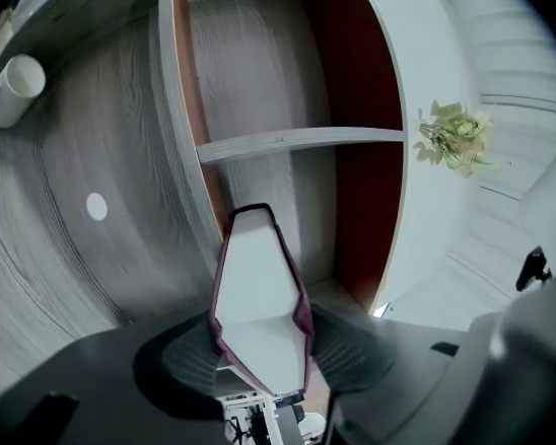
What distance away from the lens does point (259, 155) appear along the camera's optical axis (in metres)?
0.217

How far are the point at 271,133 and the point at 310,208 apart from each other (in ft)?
0.626

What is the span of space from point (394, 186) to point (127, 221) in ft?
1.338

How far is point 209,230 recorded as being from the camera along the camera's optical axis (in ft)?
0.343

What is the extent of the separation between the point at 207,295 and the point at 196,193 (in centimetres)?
27.1

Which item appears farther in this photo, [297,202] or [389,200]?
[297,202]

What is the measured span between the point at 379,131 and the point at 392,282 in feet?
2.093

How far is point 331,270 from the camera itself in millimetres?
348

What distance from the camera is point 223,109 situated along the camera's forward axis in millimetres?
187

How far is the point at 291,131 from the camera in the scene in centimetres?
10.1

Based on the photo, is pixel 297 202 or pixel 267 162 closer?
pixel 267 162

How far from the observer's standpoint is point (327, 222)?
11.63 inches

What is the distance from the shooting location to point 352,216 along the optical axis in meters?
0.255

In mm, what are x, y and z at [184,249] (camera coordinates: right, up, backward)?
(-167, -48, -242)

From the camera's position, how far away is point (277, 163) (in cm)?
22.9

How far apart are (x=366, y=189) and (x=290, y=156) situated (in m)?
0.126

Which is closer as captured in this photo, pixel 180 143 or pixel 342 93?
pixel 180 143

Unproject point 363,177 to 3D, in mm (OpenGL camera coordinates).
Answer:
(129, 67, -212)

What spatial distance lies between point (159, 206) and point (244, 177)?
0.480 feet

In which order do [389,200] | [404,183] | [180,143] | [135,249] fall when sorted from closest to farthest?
1. [180,143]
2. [404,183]
3. [389,200]
4. [135,249]

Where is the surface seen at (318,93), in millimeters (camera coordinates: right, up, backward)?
(70, 218, -215)

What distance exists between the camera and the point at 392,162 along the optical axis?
0.527ft

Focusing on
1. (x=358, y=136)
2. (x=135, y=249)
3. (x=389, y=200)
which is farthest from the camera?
(x=135, y=249)
